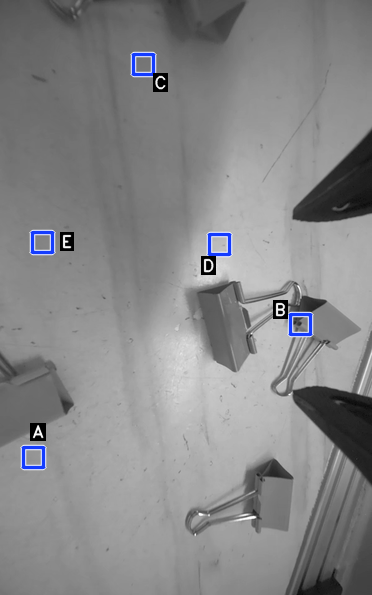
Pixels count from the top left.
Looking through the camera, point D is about 5 in away.
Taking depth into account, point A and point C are 8 in apart.
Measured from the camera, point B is 6 in away.
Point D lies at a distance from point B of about 3 in.
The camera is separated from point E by 4 in.
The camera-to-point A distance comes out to 4 in.
